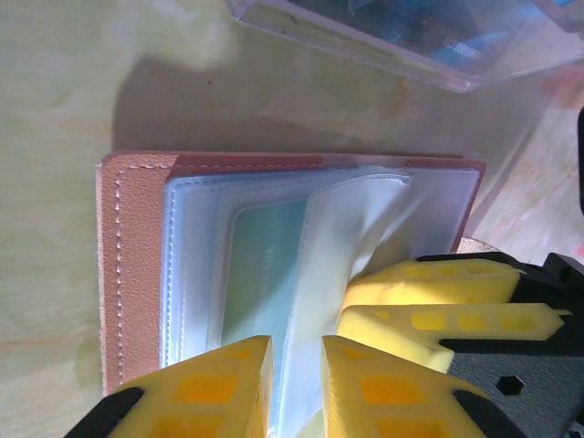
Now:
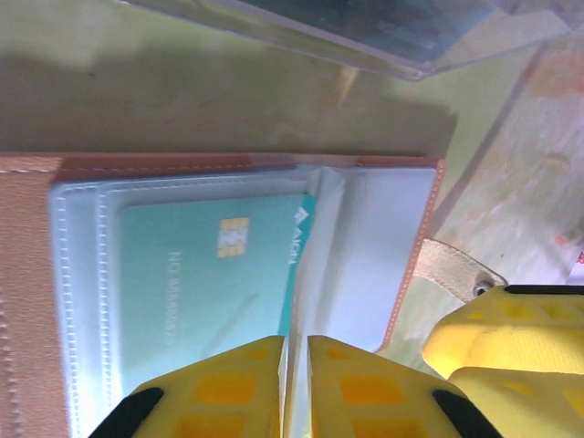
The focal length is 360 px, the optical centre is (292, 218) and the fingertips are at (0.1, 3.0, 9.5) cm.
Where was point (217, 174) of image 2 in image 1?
[295, 172]
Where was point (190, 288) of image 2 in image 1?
[276, 284]
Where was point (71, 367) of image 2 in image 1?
[166, 345]
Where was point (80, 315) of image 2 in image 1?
[176, 296]
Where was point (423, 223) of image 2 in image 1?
[463, 221]
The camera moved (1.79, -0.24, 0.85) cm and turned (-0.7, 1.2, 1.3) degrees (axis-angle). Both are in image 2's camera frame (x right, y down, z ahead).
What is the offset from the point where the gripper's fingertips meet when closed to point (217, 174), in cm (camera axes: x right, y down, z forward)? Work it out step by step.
In image 1: (295, 172)
Lens distortion: small
Without the rotation = (295, 172) rotated by (0.7, -1.2, -1.3) degrees = (286, 168)
Parallax in x = 286 - 217 = 69 px
Pixels from centre = 286 - 292 = -6 px
Depth = (focal length * move right - pixels from centre * move ahead) / parallax = (360 * 1.79 - (-6) * 0.85) / 69 = (644.4 - (-5.1)) / 69 = 649.5 / 69 = 9.4 cm
Right of the camera = (x - centre x) * depth / focal length = (217 - 292) * 9.4 / 360 = -2.0 cm
Down from the camera = (y - centre y) * depth / focal length = (174 - 218) * 9.4 / 360 = -1.1 cm
From the fingertips = (right, down, depth) - fingertips = (-2.0, -1.1, 9.4) - (0.1, 3.0, 9.5) = (-2.1, -4.1, -0.1) cm
Between the fingers? no
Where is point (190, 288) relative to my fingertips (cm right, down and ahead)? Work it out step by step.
In image 1: (276, 284)
Lens distortion: small
Without the rotation = (276, 284) rotated by (0.7, -1.2, -1.3) degrees = (270, 280)
Parallax in x = 270 - 190 = 80 px
Pixels from centre = 270 - 292 = -22 px
Depth = (focal length * move right - pixels from centre * move ahead) / parallax = (360 * 1.79 - (-22) * 0.85) / 80 = (644.4 - (-18.7)) / 80 = 663.1 / 80 = 8.3 cm
Right of the camera = (x - centre x) * depth / focal length = (190 - 292) * 8.3 / 360 = -2.4 cm
Down from the camera = (y - centre y) * depth / focal length = (288 - 218) * 8.3 / 360 = 1.6 cm
From the fingertips = (right, down, depth) - fingertips = (-2.4, 1.6, 8.3) - (0.1, 3.0, 9.5) = (-2.5, -1.4, -1.2) cm
Between the fingers? maybe
